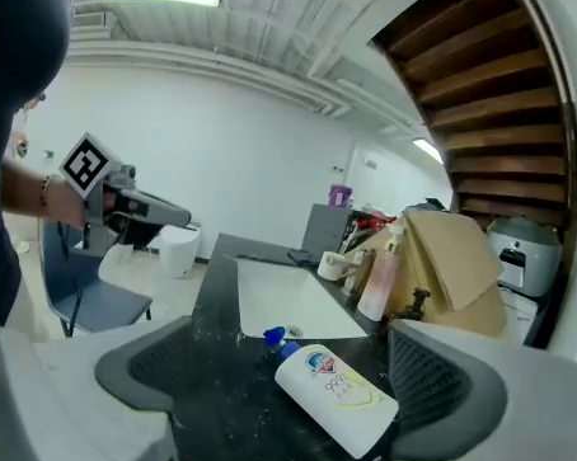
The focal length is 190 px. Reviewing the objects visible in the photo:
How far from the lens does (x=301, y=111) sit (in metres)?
2.428

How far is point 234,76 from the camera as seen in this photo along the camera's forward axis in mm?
1987

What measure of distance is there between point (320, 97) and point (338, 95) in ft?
0.743

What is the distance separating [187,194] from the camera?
2.295 m

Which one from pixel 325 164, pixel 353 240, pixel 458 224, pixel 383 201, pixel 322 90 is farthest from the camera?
pixel 383 201

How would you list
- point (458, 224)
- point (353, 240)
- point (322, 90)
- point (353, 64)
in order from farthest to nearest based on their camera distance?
1. point (322, 90)
2. point (353, 64)
3. point (353, 240)
4. point (458, 224)

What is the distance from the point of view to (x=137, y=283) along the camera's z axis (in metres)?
1.627

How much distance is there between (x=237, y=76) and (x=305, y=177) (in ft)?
5.293

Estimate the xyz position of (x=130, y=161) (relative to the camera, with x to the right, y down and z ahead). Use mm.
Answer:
(-2059, -885, 2009)

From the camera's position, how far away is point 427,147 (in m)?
2.435

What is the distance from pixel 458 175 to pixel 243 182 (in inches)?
101.72

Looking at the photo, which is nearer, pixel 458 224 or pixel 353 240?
pixel 458 224

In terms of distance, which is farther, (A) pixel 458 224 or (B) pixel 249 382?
(A) pixel 458 224

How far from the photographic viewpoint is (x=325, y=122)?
8.320 feet

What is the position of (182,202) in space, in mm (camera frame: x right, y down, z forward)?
(-1373, -359, 2297)

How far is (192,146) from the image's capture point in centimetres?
219.4

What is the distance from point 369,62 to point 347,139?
4.213ft

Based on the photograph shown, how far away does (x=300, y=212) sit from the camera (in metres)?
2.699

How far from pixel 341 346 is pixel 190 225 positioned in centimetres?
235.0

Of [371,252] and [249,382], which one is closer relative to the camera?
[249,382]

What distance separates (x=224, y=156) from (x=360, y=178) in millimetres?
2010

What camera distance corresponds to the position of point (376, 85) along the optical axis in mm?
1853

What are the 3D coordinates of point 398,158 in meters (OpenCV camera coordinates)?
(1.891, -1.245, 2.921)
